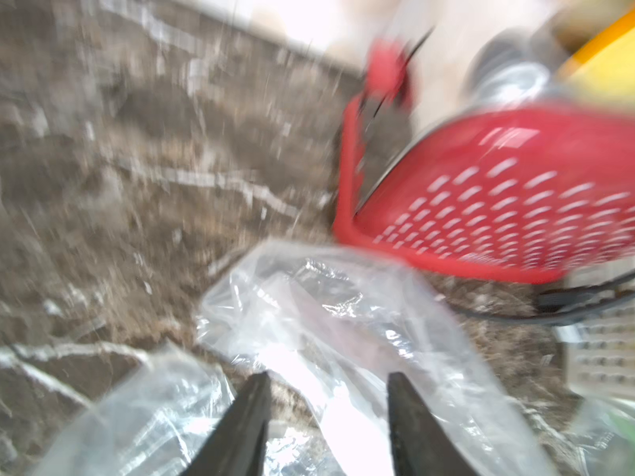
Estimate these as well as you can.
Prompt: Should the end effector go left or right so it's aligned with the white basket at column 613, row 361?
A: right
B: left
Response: A

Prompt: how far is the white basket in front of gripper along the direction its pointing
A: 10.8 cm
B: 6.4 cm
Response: A

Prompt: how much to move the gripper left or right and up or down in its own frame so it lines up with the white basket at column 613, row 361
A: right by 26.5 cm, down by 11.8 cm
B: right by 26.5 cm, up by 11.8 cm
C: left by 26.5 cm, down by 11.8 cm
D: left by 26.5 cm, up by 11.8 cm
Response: A

